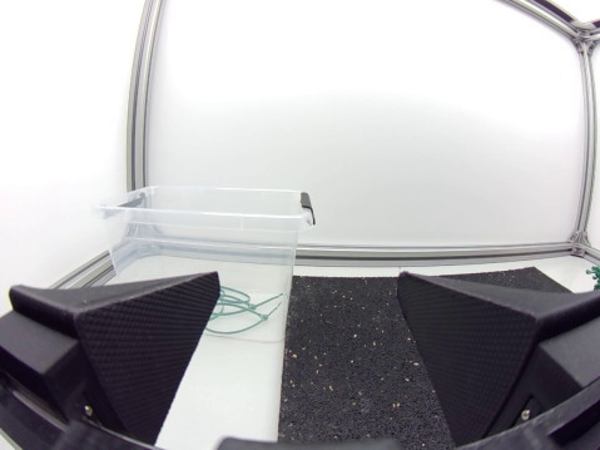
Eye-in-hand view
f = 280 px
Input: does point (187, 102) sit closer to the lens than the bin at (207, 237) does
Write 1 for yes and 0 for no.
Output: 0
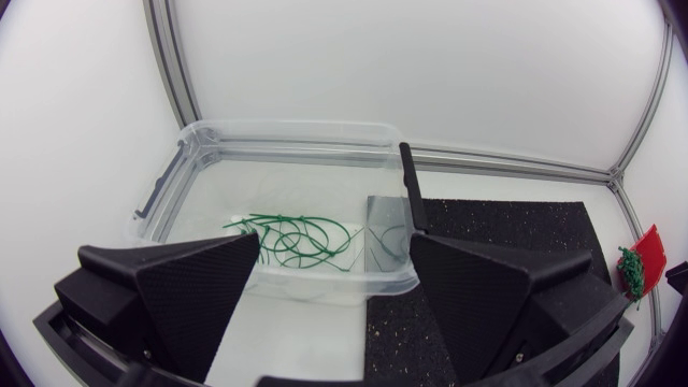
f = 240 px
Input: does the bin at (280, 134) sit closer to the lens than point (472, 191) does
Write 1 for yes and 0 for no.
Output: 1
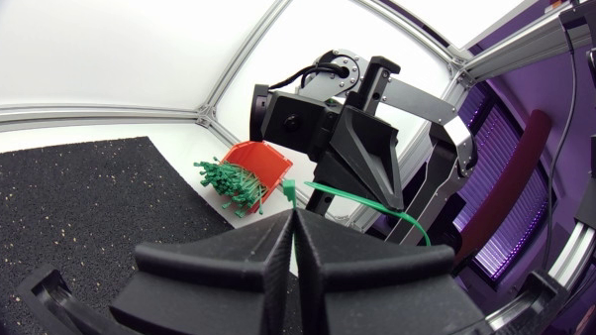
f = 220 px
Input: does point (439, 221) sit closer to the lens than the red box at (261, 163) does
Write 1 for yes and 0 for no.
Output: 0
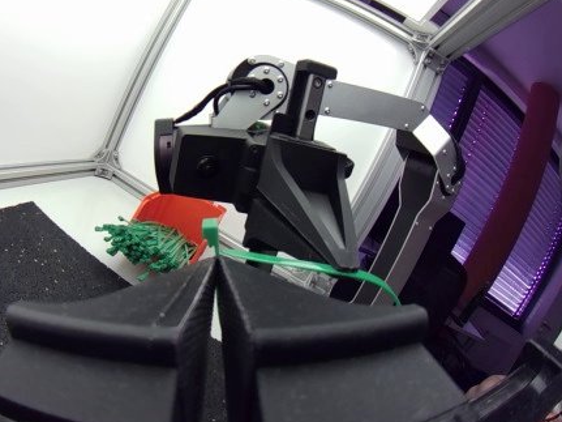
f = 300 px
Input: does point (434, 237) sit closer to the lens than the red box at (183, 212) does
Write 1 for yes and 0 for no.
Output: 0
